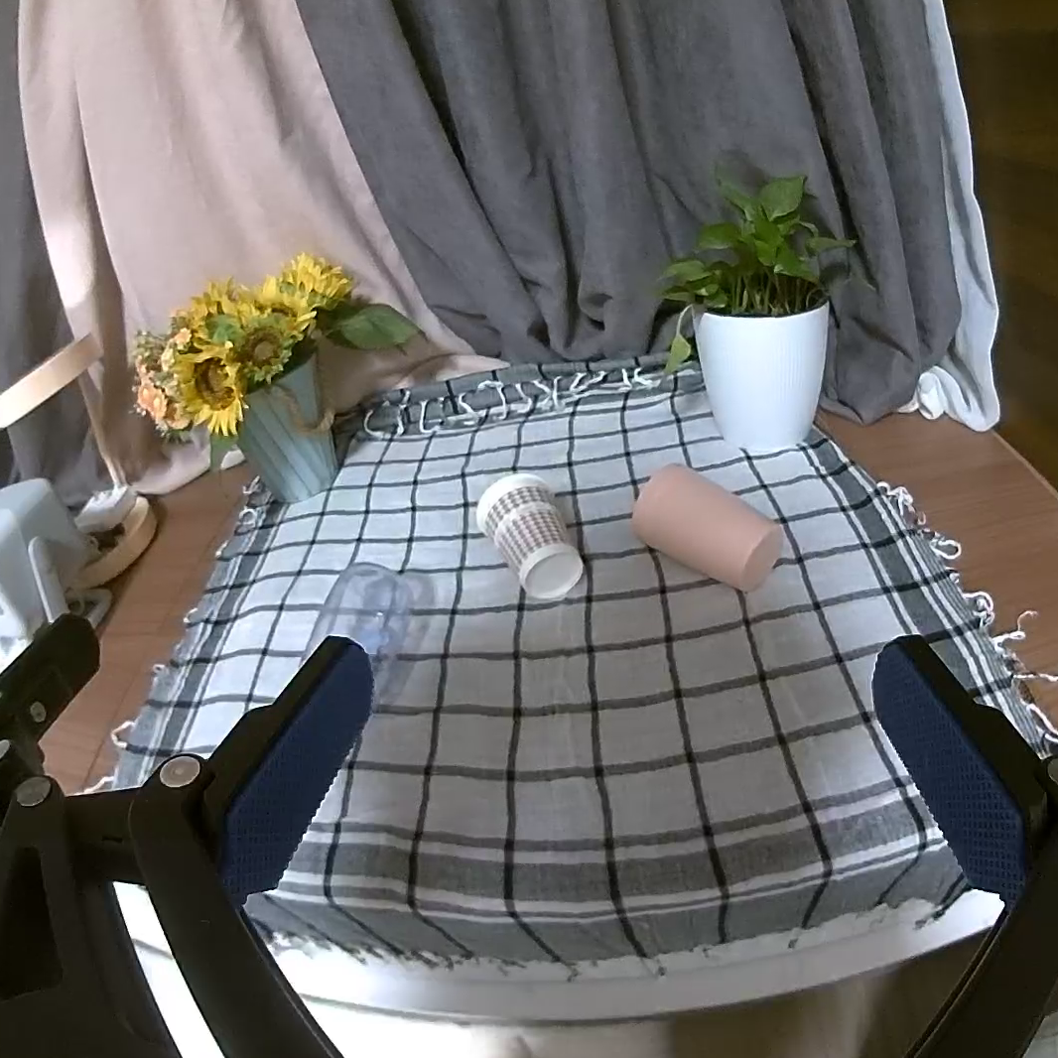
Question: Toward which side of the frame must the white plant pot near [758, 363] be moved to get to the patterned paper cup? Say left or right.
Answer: left

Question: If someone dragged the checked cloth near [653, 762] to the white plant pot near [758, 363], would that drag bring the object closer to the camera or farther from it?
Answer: farther

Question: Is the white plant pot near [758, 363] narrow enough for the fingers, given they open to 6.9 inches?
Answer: yes

